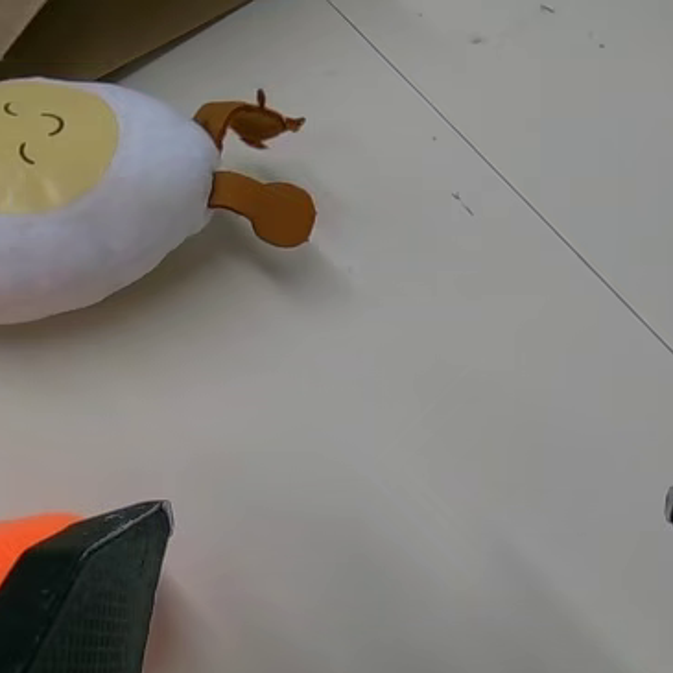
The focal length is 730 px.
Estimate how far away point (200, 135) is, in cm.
21.2
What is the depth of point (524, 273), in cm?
24.8
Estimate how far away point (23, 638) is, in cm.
6.4
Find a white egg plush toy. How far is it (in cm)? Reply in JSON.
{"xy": [13, 201], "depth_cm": 18.7}
